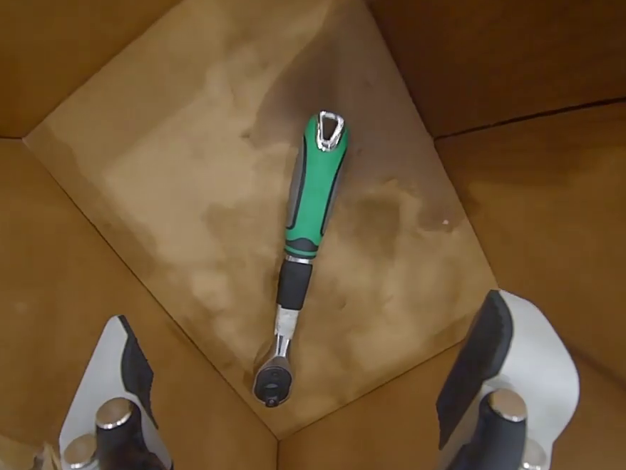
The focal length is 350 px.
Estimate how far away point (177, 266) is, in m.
0.238
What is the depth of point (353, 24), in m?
0.197
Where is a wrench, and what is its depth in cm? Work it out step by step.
Location: (301, 239)
Opposite edges: (263, 403), (331, 112)
Size in the image = sqrt((331 - 263)**2 + (403 - 112)**2) = 299 px
Real size ~ 20.1 cm
Depth = focal length * real size / size in the image = 350 * 20.1 / 299 = 23.5 cm
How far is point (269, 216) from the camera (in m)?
0.230
